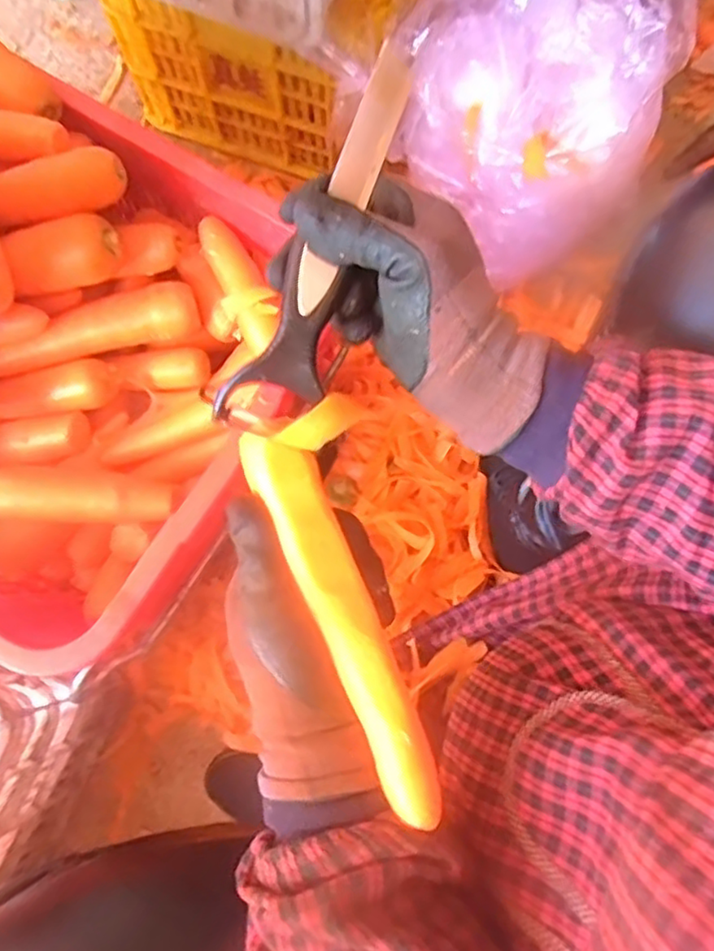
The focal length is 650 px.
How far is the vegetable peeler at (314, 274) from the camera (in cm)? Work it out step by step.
Edges: (402, 48), (225, 419)
True size ≈ 21.2 cm
Size in the image = √((402 − 225)² + (419 − 48)²) = 411 px
Depth = focal length × true size ÷ size in the image = 650 × 21.2 ÷ 411 = 33.5 cm
